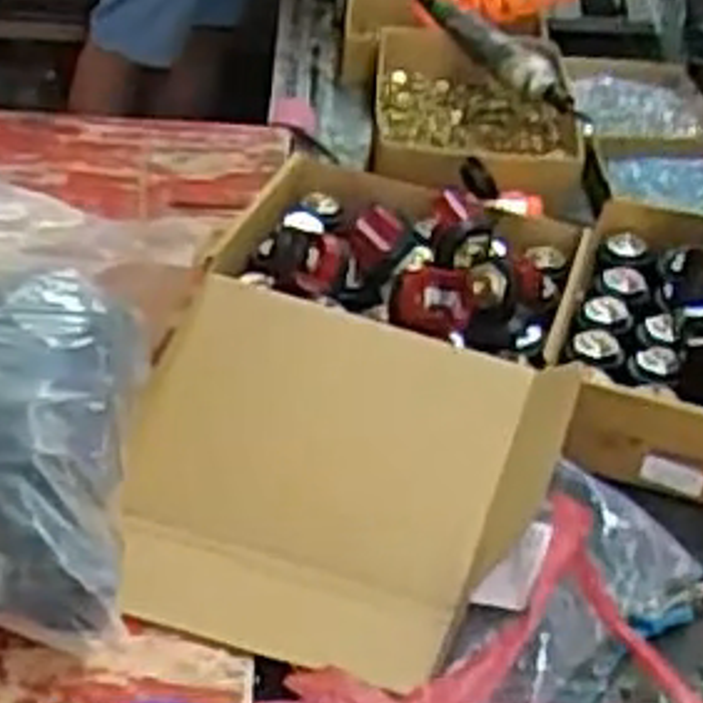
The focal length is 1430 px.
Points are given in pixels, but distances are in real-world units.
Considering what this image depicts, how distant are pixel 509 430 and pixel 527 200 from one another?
344 millimetres

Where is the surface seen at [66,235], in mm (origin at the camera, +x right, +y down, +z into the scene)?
(-185, -75, 924)

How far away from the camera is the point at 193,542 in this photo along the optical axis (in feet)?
2.88

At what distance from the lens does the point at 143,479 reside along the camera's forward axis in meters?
0.92

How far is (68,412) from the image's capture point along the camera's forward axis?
2.525ft

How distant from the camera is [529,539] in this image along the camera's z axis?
0.83m

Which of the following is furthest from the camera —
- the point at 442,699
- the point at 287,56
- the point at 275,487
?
the point at 287,56

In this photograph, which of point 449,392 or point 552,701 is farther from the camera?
point 449,392

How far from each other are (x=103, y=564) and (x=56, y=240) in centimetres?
26.7

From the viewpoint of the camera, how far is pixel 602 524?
0.85 meters

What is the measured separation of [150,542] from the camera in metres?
0.87

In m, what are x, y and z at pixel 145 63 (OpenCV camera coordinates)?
(-0.343, -0.480, 2.360)

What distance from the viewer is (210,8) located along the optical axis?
2286 millimetres

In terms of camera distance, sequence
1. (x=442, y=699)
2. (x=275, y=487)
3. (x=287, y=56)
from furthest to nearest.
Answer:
1. (x=287, y=56)
2. (x=275, y=487)
3. (x=442, y=699)

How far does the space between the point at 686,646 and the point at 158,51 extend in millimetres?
1718

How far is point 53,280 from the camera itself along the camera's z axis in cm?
82.8

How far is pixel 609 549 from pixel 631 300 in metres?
0.28

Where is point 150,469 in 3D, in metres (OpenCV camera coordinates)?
(-0.128, 0.075, 0.920)

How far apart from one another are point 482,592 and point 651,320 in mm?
306

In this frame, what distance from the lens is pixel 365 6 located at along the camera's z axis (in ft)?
5.23

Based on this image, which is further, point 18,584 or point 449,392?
point 449,392

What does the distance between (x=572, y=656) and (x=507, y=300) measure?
28.9 centimetres
